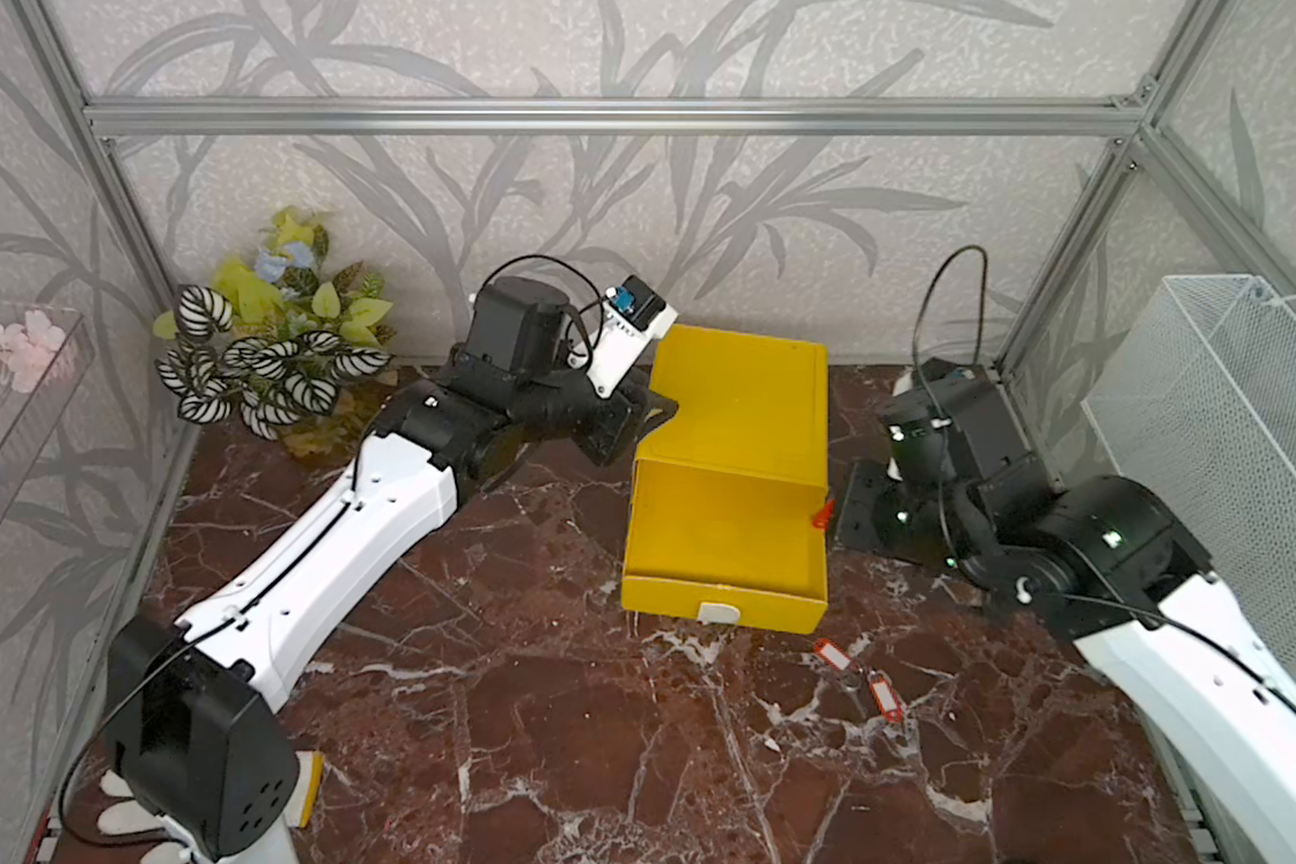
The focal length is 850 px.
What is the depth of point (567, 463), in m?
1.111
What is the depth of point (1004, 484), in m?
0.486
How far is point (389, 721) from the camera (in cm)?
89.9
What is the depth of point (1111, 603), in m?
0.422
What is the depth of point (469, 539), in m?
1.046
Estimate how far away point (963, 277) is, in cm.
117.3
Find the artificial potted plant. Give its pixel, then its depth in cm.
(286, 346), 87.4 cm
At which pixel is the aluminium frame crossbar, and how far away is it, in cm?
(108, 120), 95.2 cm
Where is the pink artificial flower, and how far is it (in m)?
(23, 353), 0.782 m
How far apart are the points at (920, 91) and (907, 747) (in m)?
0.721
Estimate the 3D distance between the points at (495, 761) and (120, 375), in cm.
67.4
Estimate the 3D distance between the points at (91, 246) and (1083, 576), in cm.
105.8
